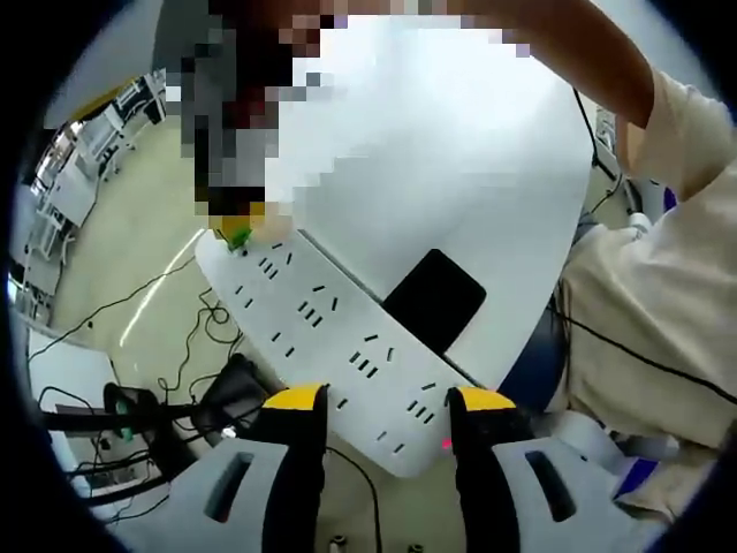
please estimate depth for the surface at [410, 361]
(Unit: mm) Estimated at 127 millimetres.
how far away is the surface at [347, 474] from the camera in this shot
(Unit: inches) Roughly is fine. It's 28 inches away.
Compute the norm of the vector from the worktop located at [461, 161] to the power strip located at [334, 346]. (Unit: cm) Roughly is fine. 19 centimetres or so.
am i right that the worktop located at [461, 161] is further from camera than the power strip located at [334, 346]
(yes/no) Yes
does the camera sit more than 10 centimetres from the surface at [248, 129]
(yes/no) No
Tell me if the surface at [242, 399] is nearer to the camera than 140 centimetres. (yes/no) Yes
